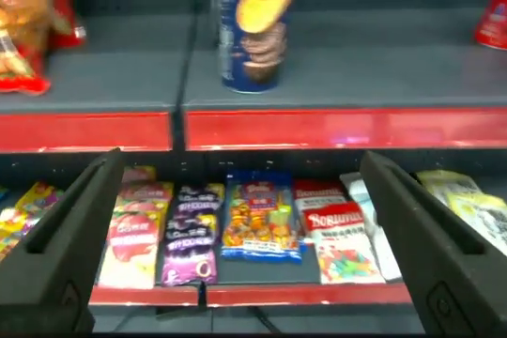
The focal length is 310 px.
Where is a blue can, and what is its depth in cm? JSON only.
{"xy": [252, 18], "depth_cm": 27.7}
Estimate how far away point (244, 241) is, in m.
0.634
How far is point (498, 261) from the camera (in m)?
0.075
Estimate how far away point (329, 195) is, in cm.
72.3
